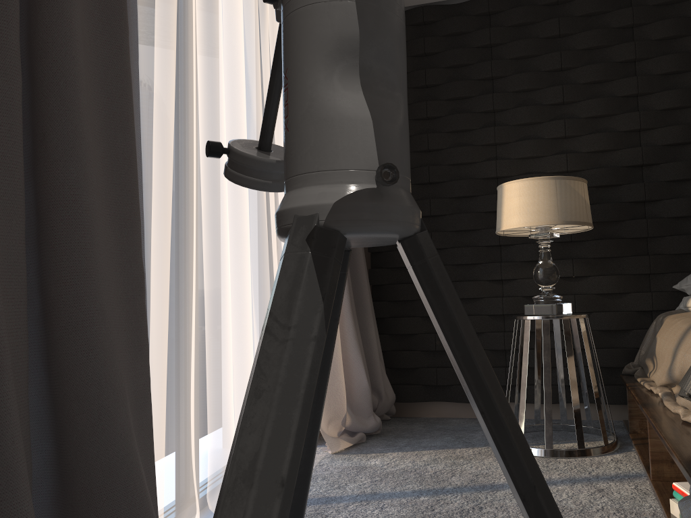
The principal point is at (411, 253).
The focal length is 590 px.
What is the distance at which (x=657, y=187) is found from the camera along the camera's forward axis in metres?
3.23

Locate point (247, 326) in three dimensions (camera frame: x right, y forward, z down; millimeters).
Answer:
(-512, 1867, 230)

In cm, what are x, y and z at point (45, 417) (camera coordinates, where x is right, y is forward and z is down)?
(-55, 89, 25)

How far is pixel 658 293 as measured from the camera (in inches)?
125

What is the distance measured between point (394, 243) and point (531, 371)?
307cm

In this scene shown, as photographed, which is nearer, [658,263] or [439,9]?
[658,263]

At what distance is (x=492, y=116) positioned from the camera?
352cm

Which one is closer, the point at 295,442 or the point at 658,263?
the point at 295,442

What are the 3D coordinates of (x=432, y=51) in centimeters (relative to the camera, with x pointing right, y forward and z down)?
(13, 360, -122)

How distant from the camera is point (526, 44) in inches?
136

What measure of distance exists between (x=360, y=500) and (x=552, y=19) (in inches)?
109

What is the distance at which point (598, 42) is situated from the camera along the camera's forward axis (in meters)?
3.35

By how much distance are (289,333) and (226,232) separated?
1457 mm

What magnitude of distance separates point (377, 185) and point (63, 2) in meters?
0.81

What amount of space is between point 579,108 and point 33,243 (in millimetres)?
3015

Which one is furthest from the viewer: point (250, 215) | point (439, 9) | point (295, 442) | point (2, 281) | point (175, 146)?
point (439, 9)

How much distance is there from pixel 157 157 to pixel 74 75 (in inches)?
19.7

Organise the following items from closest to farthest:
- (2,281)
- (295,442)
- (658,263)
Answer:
(295,442), (2,281), (658,263)

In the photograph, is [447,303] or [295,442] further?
[447,303]

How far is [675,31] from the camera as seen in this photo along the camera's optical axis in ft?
10.7

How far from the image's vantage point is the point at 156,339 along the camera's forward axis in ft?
4.44

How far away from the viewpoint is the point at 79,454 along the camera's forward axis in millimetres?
839

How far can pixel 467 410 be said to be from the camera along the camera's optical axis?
137 inches
